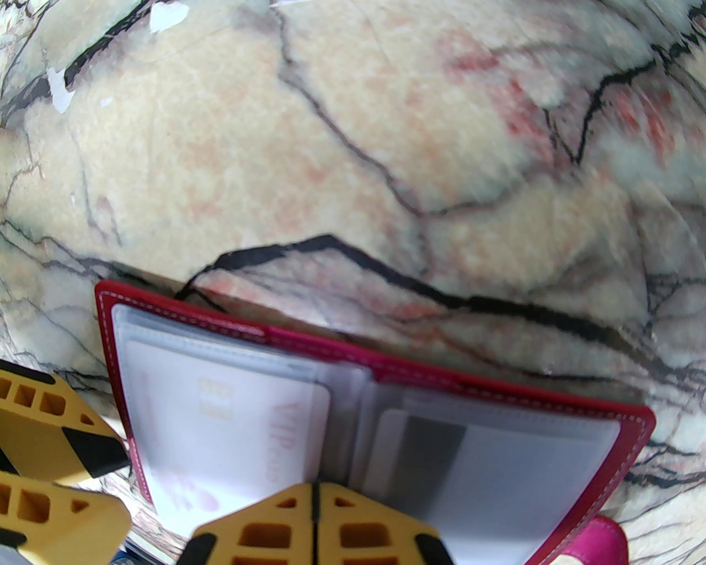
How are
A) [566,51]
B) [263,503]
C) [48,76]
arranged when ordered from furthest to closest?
[48,76], [263,503], [566,51]

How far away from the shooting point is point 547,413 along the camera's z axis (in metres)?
0.062

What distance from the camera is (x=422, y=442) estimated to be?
2.85 inches

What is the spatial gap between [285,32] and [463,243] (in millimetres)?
58

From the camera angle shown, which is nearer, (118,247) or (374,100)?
(374,100)

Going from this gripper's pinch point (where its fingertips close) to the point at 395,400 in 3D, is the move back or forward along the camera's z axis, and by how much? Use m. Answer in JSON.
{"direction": "back", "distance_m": 0.017}

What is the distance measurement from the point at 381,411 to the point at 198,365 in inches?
1.74

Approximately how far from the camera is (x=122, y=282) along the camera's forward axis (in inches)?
3.88

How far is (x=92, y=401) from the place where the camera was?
130 millimetres

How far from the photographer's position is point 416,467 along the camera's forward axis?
0.244 feet

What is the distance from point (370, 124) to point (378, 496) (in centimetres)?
8.5

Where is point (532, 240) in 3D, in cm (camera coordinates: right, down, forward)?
(4.1, -0.9, 6.1)

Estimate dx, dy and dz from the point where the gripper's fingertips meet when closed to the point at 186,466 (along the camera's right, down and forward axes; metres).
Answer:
(-0.043, 0.007, 0.010)

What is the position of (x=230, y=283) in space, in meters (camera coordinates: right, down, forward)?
(-0.021, 0.000, 0.087)

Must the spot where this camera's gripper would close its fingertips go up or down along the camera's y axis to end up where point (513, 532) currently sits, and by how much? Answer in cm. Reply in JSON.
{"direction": "down", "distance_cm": 1.8}

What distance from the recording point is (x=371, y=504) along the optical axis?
0.072m

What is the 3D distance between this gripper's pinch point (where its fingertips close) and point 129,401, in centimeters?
6.3

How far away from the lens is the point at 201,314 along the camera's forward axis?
8.6 cm

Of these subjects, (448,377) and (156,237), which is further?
(156,237)

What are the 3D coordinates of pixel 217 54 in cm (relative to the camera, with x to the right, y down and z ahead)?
(-2.4, -5.4, 7.2)

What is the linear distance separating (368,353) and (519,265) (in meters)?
0.036

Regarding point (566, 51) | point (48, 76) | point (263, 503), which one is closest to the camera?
point (566, 51)

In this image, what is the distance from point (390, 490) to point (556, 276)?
0.203ft

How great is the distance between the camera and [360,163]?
0.226 feet

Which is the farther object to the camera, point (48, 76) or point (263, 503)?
point (48, 76)

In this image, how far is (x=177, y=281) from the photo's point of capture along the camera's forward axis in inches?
3.65
